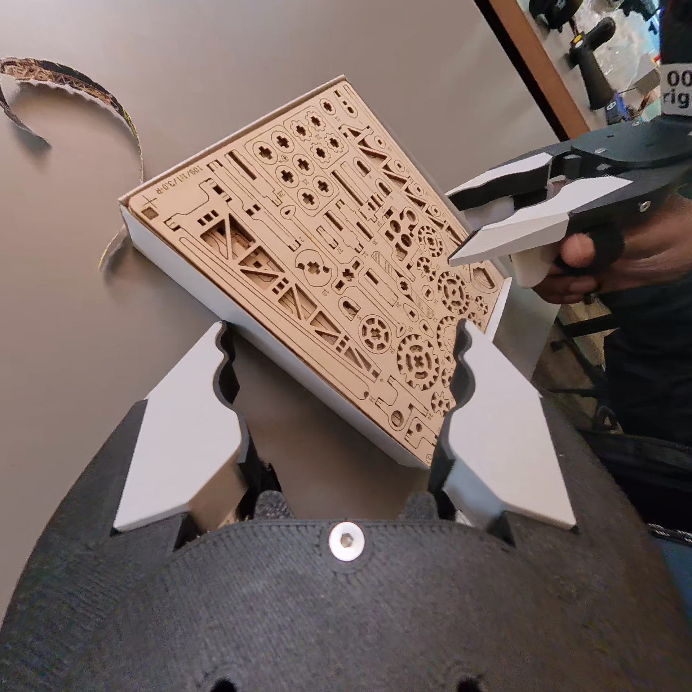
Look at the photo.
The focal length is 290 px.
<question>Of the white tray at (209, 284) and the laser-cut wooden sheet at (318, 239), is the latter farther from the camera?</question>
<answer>yes</answer>
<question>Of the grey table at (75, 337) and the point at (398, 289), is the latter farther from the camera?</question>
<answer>yes</answer>
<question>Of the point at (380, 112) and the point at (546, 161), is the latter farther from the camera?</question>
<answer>no</answer>
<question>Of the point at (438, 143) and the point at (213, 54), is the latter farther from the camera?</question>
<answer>no</answer>
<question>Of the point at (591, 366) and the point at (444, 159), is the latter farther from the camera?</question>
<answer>no</answer>
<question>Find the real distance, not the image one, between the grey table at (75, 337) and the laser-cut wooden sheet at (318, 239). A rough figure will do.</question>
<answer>about 11 centimetres</answer>
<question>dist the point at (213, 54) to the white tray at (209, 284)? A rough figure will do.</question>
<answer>about 17 centimetres</answer>
